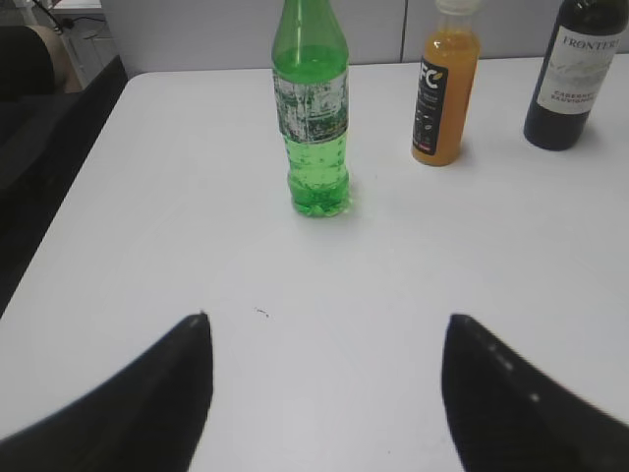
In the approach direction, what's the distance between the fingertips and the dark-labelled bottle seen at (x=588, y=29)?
13.5 inches.
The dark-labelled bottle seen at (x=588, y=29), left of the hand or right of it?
Right.
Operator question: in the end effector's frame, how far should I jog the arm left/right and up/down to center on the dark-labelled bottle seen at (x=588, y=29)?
Right by 8.8 inches, up by 3.2 inches.
